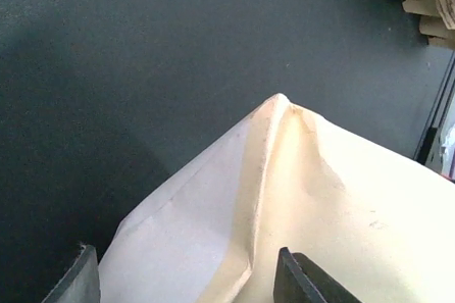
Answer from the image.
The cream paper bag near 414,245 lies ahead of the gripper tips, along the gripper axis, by 6 mm.
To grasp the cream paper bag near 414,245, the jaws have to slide right.
